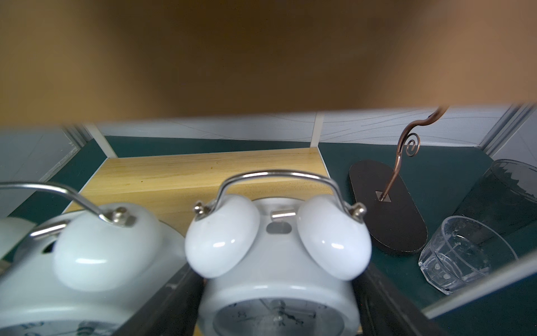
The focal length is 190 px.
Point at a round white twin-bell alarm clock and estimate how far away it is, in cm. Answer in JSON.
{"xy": [280, 253], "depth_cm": 7.8}
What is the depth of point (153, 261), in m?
0.091
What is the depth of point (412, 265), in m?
0.331
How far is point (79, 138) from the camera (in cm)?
53.3
